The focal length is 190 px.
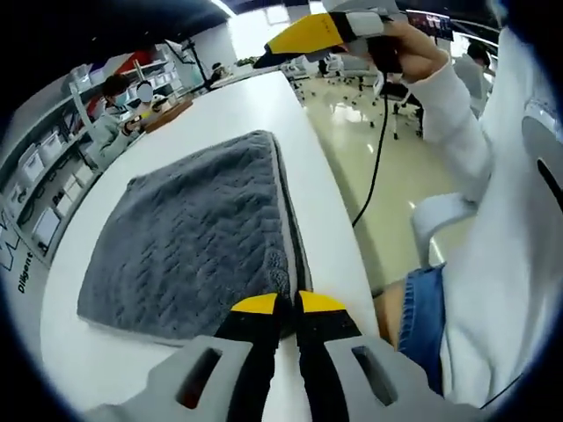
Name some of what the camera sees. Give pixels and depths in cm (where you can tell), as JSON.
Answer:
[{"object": "white table", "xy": [255, 110], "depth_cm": 48.4}, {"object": "folded grey towel", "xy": [198, 237], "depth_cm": 17.6}, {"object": "black cable", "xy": [376, 167]}]

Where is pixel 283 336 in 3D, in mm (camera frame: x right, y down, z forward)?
(-1, 88, 110)

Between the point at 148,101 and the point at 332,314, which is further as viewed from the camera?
the point at 148,101

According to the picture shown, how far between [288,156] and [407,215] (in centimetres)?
112.6

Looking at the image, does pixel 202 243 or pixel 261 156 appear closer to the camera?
pixel 202 243

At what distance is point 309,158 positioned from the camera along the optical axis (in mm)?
253

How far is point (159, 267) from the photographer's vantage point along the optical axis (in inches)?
6.35

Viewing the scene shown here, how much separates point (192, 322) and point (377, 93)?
2.022 meters

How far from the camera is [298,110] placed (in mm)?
406

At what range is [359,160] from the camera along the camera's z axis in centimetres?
152.6

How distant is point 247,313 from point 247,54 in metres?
6.219

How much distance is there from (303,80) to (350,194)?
4756 millimetres

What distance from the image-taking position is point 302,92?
3.453 metres

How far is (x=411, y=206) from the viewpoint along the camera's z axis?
107.7 centimetres

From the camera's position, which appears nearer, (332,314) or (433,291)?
(332,314)

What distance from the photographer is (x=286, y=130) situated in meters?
0.333

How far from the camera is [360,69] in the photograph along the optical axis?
212.4 cm

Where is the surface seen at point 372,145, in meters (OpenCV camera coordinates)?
(0.868, -0.651, 1.619)
